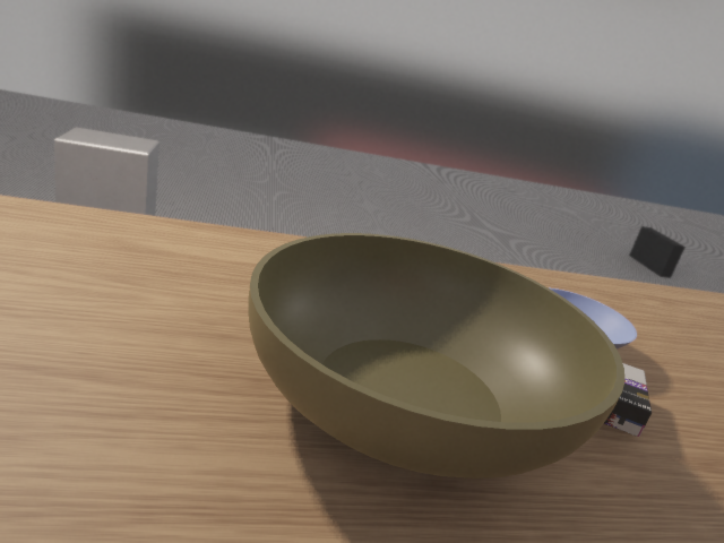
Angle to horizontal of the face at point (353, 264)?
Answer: 73°.
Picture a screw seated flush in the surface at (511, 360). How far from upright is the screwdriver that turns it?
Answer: 38°.
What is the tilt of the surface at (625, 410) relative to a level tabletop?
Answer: 89°.
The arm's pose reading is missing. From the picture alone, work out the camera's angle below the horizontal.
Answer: 23°.
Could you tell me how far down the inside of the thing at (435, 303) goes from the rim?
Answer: 5.9cm.
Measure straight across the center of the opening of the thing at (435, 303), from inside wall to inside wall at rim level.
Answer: 19.4cm.
